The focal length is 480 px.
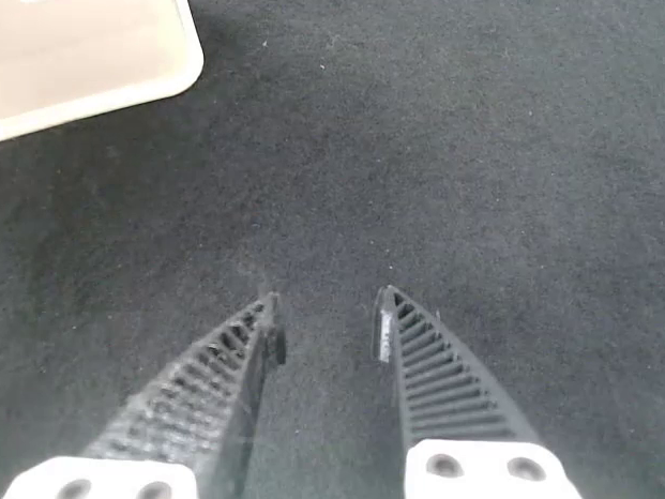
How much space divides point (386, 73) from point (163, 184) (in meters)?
0.107

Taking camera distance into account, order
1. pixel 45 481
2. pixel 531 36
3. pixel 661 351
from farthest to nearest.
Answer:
pixel 531 36, pixel 661 351, pixel 45 481

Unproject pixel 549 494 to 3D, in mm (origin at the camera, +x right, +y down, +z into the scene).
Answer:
(34, 38, 76)

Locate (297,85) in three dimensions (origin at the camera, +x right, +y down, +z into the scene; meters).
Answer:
(-0.016, -0.072, 0.213)

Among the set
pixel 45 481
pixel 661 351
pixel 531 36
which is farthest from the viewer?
pixel 531 36

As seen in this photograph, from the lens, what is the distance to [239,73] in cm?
21.6

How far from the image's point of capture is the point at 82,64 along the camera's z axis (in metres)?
0.187

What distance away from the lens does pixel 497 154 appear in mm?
201

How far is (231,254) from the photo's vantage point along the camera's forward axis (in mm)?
186

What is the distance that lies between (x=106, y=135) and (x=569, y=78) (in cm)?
20.0

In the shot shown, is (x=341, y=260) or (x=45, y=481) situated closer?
(x=45, y=481)

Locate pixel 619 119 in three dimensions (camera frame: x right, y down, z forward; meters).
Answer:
(0.120, -0.055, 0.207)

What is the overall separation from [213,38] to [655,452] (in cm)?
23.7

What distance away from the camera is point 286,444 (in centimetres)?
16.3

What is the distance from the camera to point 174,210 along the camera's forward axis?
0.631 feet

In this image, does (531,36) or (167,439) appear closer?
(167,439)

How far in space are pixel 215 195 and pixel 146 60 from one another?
0.202 ft

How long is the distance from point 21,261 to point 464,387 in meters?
0.169

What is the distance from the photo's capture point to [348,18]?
8.91 inches

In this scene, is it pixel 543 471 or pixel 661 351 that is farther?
pixel 661 351

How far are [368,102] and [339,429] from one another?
0.436ft

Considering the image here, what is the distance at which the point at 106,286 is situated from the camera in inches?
7.15

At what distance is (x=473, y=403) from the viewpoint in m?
0.099
